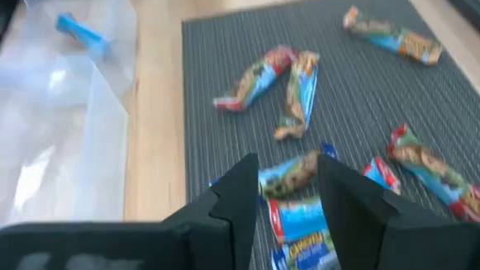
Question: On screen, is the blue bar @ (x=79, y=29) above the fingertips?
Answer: yes

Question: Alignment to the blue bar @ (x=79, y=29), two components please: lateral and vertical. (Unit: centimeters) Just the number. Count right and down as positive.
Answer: [-29.1, -5.2]

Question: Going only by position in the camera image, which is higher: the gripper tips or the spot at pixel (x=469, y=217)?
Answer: the gripper tips

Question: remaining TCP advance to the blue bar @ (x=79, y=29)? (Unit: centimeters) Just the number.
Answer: 33.3

